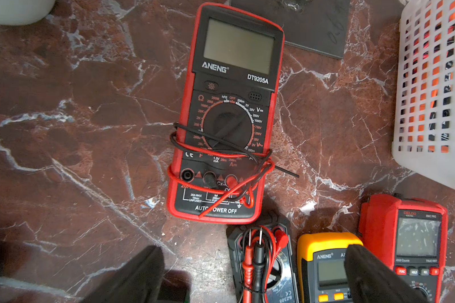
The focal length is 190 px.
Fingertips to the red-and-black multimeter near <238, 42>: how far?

6.4in away.

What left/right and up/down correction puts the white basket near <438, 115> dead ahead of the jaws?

Move the gripper 7.0in right and 1.2in up.

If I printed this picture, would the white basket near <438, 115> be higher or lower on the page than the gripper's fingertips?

The white basket near <438, 115> is higher in the picture.

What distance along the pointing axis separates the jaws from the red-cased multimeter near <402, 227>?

Around 3.2in forward.

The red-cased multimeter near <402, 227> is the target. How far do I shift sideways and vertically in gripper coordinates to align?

Move the gripper 6.2in right and 2.9in down.

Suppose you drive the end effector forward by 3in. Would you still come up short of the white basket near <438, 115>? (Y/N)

Y.

